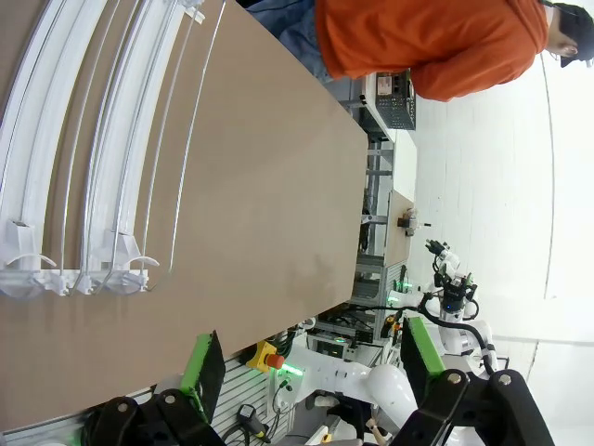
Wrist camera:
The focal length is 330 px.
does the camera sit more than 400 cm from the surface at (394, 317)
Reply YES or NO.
NO
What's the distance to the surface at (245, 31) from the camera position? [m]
Close to 0.487 m.
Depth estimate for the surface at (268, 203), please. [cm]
Estimated at 62.9 cm.
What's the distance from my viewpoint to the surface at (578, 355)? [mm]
Approximately 3250 mm.
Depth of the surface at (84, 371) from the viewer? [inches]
The surface at (84, 371) sits about 12.1 in away.
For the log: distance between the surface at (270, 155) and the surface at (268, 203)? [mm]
Around 91 mm.
